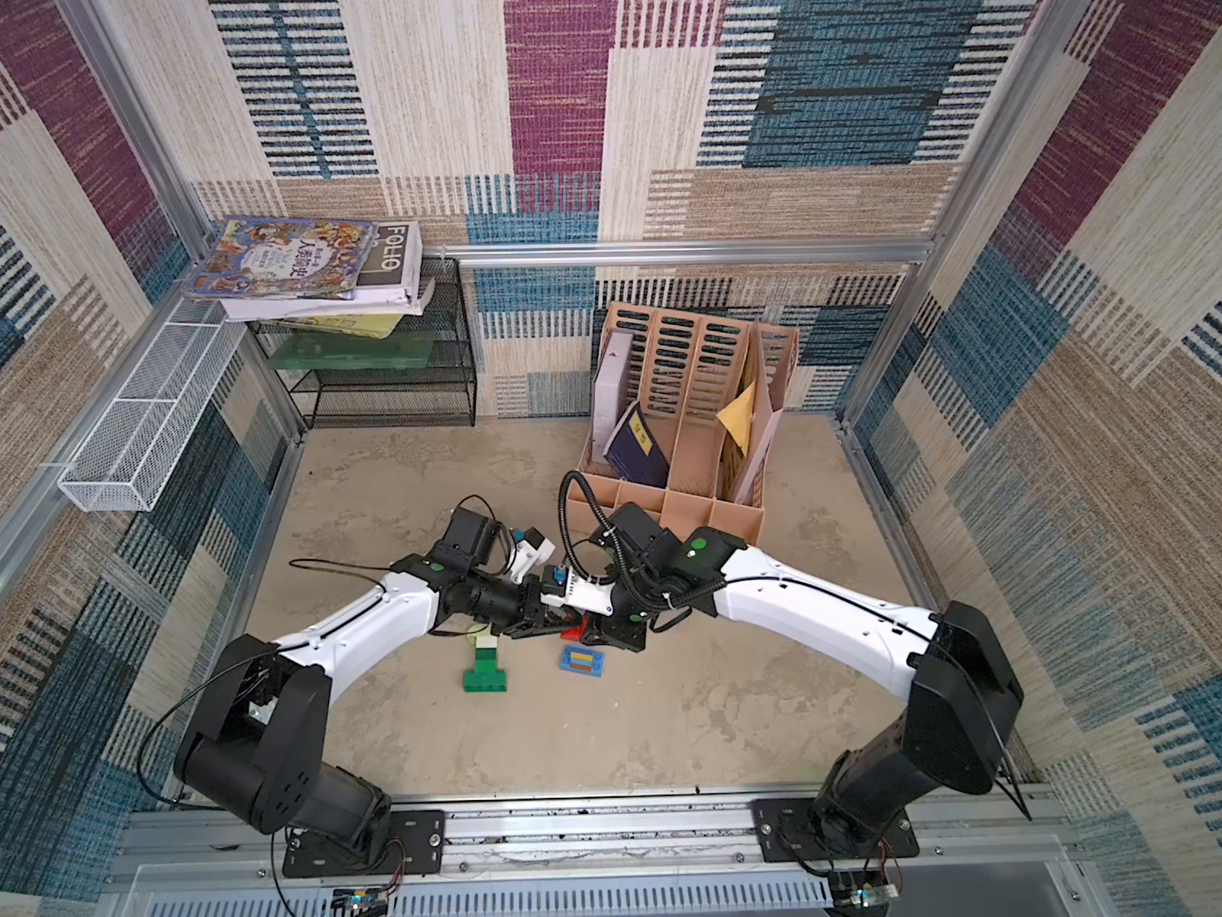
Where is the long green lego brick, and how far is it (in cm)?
(475, 682), 86.5 cm
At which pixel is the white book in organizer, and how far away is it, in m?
(613, 379), 0.997 m
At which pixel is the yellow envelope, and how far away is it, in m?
(737, 417), 0.879 m
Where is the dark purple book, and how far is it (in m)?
(634, 451), 1.043 m
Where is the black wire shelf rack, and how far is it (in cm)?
(341, 377), 116.9 cm
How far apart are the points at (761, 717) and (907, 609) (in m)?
0.446
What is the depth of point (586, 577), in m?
0.703
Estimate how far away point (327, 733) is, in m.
0.465
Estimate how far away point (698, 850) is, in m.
0.746
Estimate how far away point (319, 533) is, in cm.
106.4
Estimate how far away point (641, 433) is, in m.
1.058
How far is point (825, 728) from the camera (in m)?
0.839
